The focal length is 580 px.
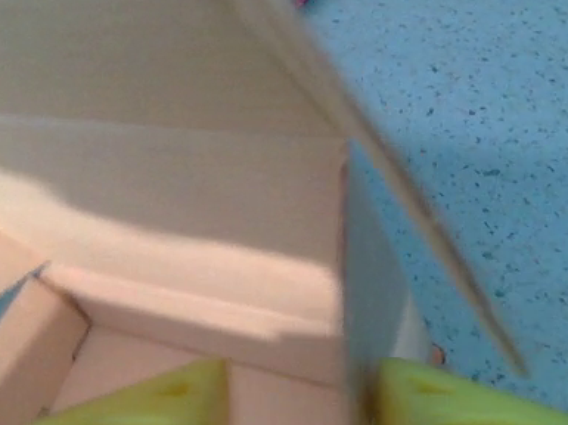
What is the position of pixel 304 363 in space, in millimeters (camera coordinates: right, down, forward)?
(7, 51, 199)

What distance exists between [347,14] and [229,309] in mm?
232

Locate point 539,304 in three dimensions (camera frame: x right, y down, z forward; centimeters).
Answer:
(10.0, 3.6, 22.6)

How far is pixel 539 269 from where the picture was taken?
234 mm

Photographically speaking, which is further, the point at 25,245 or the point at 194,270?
the point at 25,245

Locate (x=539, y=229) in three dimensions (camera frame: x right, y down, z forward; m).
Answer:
(0.108, 0.007, 0.244)

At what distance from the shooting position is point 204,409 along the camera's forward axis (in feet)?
0.246

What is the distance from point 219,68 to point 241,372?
0.171 meters

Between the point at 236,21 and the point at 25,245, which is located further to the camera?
the point at 25,245

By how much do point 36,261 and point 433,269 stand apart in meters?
0.152

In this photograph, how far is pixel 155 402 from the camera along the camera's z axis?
0.254ft

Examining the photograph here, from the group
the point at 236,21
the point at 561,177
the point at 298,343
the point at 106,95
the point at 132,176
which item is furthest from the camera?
the point at 561,177

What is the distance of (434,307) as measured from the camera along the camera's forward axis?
0.755 feet

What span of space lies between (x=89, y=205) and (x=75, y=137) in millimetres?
35

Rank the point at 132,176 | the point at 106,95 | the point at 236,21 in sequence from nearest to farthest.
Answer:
1. the point at 236,21
2. the point at 106,95
3. the point at 132,176

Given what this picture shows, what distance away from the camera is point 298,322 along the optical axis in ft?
0.543

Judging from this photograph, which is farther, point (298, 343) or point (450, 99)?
point (450, 99)

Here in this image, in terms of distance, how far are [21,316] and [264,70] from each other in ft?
0.574

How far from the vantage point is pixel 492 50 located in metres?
0.311

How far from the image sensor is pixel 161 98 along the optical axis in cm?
8.2

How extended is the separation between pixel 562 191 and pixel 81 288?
0.669ft

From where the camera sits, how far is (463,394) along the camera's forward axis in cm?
7.7

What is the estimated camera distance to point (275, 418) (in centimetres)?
21.4
